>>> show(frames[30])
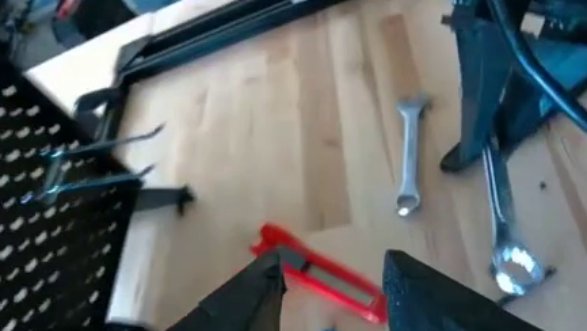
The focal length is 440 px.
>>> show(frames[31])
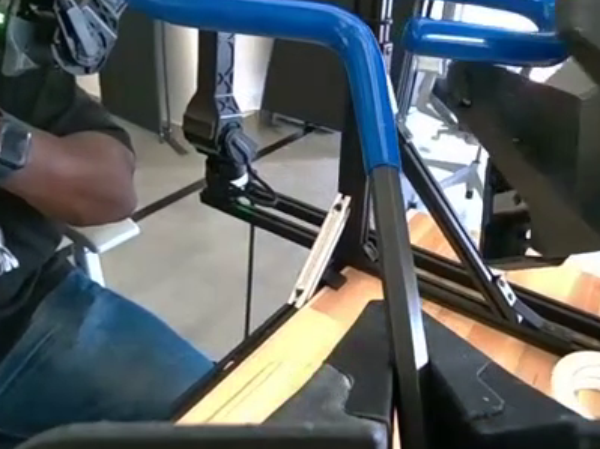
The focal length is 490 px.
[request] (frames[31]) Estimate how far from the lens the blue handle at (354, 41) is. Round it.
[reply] roughly 10 centimeters
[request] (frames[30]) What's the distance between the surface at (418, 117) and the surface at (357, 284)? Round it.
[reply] roughly 18 centimeters
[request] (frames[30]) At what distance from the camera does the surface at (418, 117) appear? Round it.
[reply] roughly 43 centimeters
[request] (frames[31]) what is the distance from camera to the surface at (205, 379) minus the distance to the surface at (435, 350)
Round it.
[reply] roughly 43 centimeters
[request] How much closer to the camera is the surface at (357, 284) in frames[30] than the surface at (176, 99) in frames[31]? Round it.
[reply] 278 centimeters
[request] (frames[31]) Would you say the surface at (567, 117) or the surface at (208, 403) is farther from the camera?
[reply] the surface at (208, 403)
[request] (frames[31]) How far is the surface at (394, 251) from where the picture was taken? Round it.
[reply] roughly 9 centimeters
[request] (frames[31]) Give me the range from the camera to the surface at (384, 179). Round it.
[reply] roughly 9 centimeters
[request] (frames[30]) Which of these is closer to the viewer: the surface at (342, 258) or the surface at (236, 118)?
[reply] the surface at (342, 258)
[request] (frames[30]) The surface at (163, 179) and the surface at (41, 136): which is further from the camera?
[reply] the surface at (163, 179)
